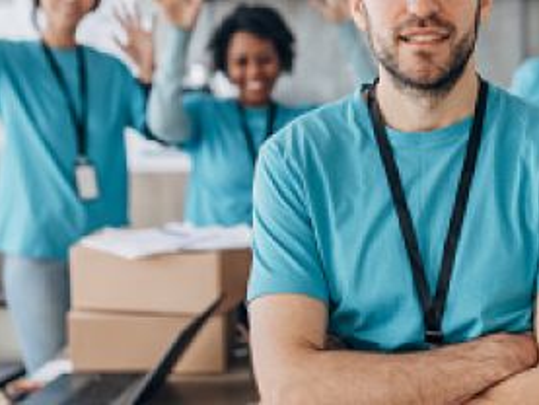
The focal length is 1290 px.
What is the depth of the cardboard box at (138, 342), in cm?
273.0
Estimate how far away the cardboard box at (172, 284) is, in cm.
274.0
